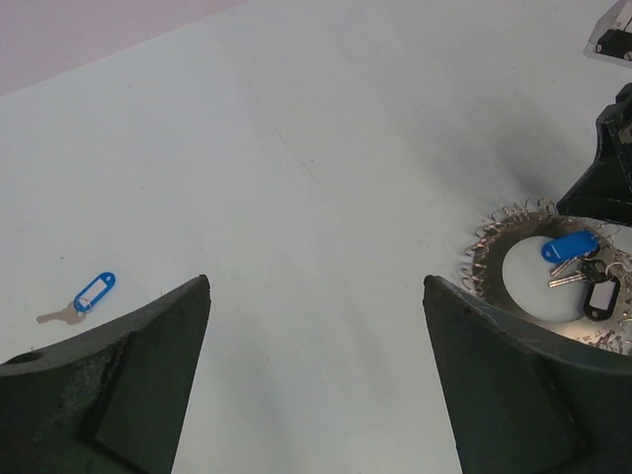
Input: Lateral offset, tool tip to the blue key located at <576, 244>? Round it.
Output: 25 cm to the right or so.
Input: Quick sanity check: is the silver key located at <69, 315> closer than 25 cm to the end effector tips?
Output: Nope.
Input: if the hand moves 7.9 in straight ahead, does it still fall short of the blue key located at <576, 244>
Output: Nope.
